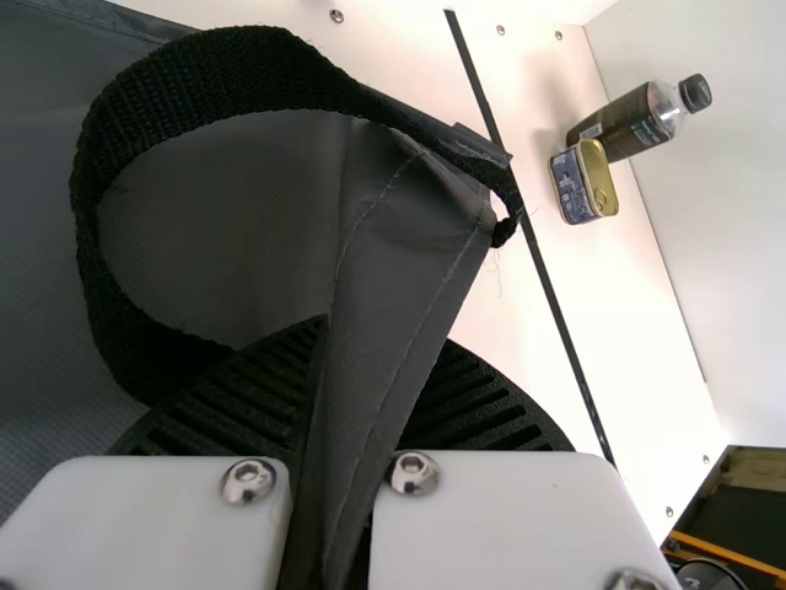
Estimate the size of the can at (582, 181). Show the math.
Physical span ≈ 9.8 cm
Edge pixels: (573, 145), (592, 220)
Span in pixels = sqrt((592 - 573)^2 + (220 - 145)^2) = 77 px
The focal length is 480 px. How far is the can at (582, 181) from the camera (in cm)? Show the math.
Distance = focal length * physical span / span in pixels = 480 * 9.8 / 77 = 61.1 cm
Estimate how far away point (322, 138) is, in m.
0.361
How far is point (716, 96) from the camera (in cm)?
65.8
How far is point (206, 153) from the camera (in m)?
0.276
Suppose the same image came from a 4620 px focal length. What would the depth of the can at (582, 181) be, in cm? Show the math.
Distance = focal length * physical span / span in pixels = 4620 * 9.8 / 77 = 588.0 cm
